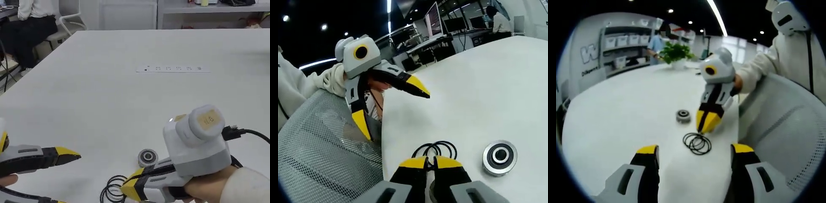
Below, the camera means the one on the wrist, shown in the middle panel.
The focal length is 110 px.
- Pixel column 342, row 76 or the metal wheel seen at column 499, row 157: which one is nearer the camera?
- Checking pixel column 342, row 76 against the metal wheel seen at column 499, row 157, the one with less depth is the metal wheel seen at column 499, row 157.
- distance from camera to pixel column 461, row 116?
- Measured from the camera, pixel column 461, row 116 is 17.3 cm away.
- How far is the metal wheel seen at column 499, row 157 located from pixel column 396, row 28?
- The Euclidean distance from the metal wheel seen at column 499, row 157 to pixel column 396, row 28 measures 471.5 cm.
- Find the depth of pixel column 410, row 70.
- Pixel column 410, row 70 appears at a camera distance of 334.2 cm.
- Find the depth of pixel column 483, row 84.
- The image puts pixel column 483, row 84 at a depth of 21.2 cm.
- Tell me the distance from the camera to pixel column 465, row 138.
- The distance between the lens and pixel column 465, row 138 is 13.7 cm.
